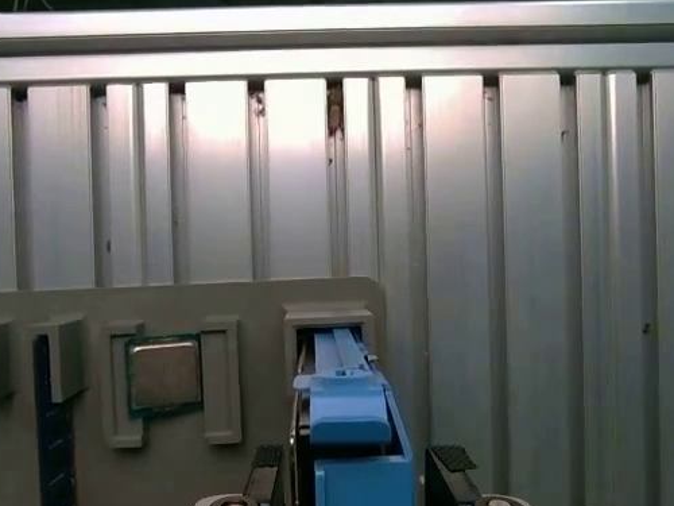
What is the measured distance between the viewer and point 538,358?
277 millimetres

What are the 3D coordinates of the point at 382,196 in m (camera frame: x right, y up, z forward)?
(0.023, 0.029, 0.274)

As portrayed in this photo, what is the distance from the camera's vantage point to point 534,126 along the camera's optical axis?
0.912ft

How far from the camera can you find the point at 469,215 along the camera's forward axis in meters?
0.28

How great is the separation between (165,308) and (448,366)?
145 mm

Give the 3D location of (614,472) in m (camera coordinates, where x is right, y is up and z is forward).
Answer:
(0.144, -0.114, 0.277)

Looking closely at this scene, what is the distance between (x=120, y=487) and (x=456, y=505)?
204 millimetres

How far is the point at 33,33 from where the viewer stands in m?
0.26

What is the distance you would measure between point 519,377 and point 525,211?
0.09m

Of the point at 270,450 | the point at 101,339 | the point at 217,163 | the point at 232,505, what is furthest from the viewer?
the point at 217,163

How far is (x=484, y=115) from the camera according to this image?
0.919ft

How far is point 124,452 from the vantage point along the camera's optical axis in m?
0.26

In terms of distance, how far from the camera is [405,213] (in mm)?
274

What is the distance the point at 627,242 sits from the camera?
280mm

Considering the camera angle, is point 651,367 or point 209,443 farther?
point 651,367

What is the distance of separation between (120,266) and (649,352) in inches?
10.87

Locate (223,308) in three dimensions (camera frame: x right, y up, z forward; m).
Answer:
(-0.056, -0.027, 0.260)

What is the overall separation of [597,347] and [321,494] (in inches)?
8.60

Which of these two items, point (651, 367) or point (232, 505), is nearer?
point (232, 505)

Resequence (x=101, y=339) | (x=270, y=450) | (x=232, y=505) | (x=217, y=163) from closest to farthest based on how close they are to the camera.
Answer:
(x=232, y=505), (x=270, y=450), (x=101, y=339), (x=217, y=163)

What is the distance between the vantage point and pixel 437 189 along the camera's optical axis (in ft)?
0.90

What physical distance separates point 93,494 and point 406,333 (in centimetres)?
17.5

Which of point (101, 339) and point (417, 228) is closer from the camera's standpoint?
point (101, 339)
